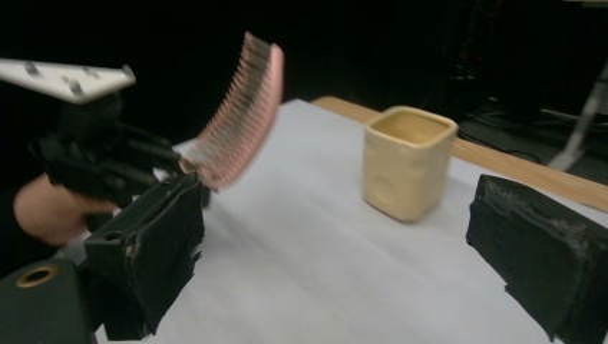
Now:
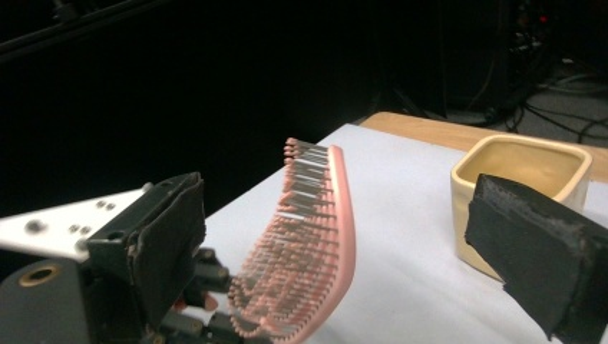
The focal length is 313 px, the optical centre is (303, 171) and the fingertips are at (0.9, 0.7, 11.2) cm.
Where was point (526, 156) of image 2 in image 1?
[421, 126]
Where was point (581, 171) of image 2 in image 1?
[446, 133]
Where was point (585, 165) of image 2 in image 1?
[450, 130]
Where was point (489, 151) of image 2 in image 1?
[398, 119]
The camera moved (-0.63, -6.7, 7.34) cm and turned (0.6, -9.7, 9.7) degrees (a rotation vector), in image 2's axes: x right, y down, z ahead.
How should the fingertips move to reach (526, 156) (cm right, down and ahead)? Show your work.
In image 1: (421, 126)
Lens distortion: small
Corrected for the turn = (421, 126) rotated by (-0.6, 9.7, -9.7) degrees = (476, 100)
Shift in y = 100 − 156 = -56 px
Pixels from centre = 100 − 171 = -71 px
Depth = (focal length × move down − pixels from centre × move ahead) / shift = (313 × (-6.7) − (-71) × 7.34) / (-56) = (-2097.1 − (-521.14)) / (-56) = -1575.96 / (-56) = 28.1 cm
Right of the camera ≈ 20.3 cm
Down from the camera ≈ -1.3 cm
From the fingertips = (right, down, depth) − fingertips = (20.3, -1.3, 28.1) − (0.9, 0.7, 11.2) = (19.4, -2.0, 16.9) cm
If I closed now, would that point be between the fingertips? no
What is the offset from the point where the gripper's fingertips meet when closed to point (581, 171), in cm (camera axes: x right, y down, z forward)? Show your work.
In image 1: (446, 133)
Lens distortion: small
Corrected for the turn = (446, 133) rotated by (-0.6, 9.7, -9.7) degrees = (506, 102)
Shift in x = 506 − 581 = -75 px
Pixels from centre = 506 − 303 = 203 px
Depth = (focal length × move right − pixels from centre × move ahead) / shift = (313 × (-0.63) − 203 × 7.34) / (-75) = (-197.19 − 1490.02) / (-75) = -1687.21 / (-75) = 22.5 cm
Right of the camera ≈ 20.2 cm
Down from the camera ≈ 0.0 cm
From the fingertips = (right, down, depth) − fingertips = (20.2, 0.0, 22.5) − (0.9, 0.7, 11.2) = (19.3, -0.7, 11.3) cm
If I closed now, would that point be between the fingertips? no
